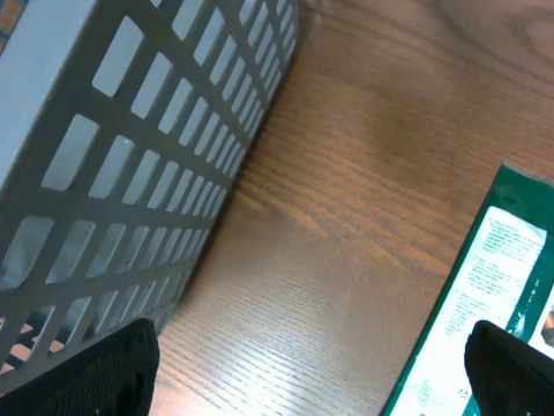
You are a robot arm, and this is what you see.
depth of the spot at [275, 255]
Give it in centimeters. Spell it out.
Thirty-five centimetres
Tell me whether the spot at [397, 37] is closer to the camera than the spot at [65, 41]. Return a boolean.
False
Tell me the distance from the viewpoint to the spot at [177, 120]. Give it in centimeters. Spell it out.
Eighteen centimetres
